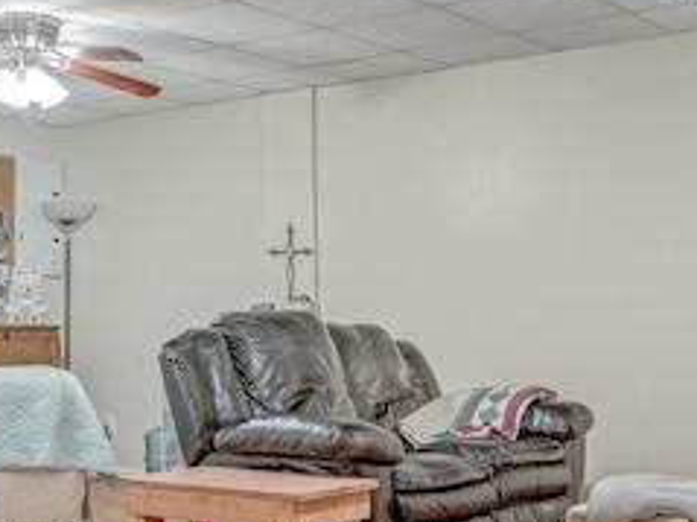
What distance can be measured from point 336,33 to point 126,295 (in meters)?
2.83

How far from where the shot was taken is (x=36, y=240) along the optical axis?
8221mm

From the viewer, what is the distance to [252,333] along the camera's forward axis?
4.77 metres

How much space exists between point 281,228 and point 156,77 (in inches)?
45.3

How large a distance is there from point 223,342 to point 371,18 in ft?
5.86

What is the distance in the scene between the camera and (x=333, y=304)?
713 centimetres

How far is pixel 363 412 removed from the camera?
5181 mm

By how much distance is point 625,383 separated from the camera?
19.6 feet

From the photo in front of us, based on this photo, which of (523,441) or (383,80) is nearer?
(523,441)

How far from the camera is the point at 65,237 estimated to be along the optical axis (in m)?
8.36

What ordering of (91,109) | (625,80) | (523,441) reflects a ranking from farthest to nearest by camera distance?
(91,109) → (625,80) → (523,441)

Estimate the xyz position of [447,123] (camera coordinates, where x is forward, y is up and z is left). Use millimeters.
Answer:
(6701, 731, -533)

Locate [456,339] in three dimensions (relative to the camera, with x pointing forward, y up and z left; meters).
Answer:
(6.62, -0.42, -0.58)

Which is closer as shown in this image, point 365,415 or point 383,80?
point 365,415

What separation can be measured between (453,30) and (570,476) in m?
2.13

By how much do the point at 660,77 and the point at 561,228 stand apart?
88cm

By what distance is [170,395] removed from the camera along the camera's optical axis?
4658 millimetres

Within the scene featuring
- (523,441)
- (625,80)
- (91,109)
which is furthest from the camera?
(91,109)

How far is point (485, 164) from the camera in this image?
655 cm

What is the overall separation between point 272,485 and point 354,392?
1.34 m

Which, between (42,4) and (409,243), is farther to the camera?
(409,243)

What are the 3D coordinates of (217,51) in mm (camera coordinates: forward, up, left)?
(6300, 1048, 654)

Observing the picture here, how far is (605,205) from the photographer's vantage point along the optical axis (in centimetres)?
611
